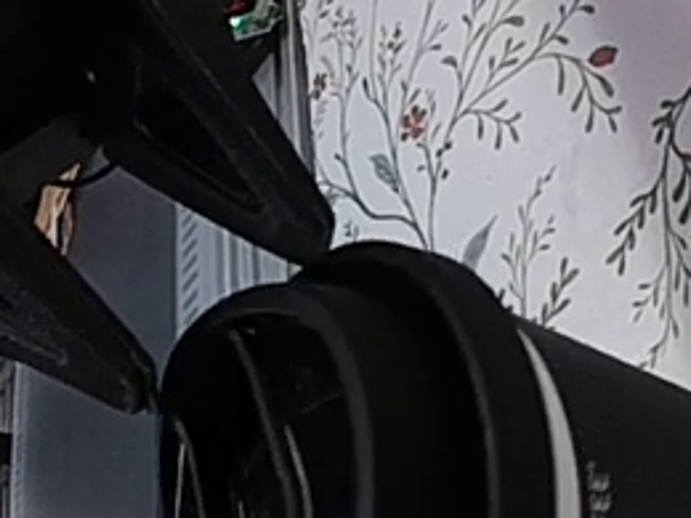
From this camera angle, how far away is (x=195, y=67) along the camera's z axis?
0.17 metres

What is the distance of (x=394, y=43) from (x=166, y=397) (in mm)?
264

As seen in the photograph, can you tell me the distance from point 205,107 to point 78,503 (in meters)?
0.48

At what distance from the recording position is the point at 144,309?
0.55m

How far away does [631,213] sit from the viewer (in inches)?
9.58

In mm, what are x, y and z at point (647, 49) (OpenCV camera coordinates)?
(87, -64, 254)

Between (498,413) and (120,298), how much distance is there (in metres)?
0.51

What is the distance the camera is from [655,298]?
0.23 metres

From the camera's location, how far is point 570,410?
0.378ft

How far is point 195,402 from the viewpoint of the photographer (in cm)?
14.0

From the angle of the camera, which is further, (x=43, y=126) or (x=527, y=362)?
(x=43, y=126)

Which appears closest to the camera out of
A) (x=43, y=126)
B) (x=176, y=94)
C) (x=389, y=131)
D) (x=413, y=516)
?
(x=413, y=516)

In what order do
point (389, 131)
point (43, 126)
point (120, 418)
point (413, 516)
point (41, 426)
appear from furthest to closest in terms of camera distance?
1. point (41, 426)
2. point (120, 418)
3. point (389, 131)
4. point (43, 126)
5. point (413, 516)

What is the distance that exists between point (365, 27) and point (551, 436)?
321 millimetres

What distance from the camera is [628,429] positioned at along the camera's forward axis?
0.408 ft

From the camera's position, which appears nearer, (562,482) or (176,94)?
(562,482)

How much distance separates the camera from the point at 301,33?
0.46m

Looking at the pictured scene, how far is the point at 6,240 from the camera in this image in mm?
141

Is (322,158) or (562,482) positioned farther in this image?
(322,158)

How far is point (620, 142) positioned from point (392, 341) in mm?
163

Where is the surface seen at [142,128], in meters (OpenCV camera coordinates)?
(-0.046, -0.029, 0.199)

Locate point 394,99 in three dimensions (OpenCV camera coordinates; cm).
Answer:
(1.9, -6.5, 36.6)

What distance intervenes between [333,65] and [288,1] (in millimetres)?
92
